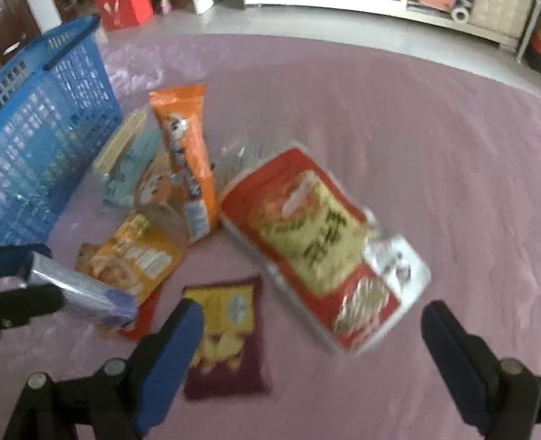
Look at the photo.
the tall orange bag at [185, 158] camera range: 17.2 centimetres
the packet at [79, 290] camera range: 14.6 centimetres
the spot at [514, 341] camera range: 14.9 centimetres
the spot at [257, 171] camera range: 21.1 centimetres
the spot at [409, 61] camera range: 30.2 centimetres
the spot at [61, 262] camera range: 23.5 centimetres
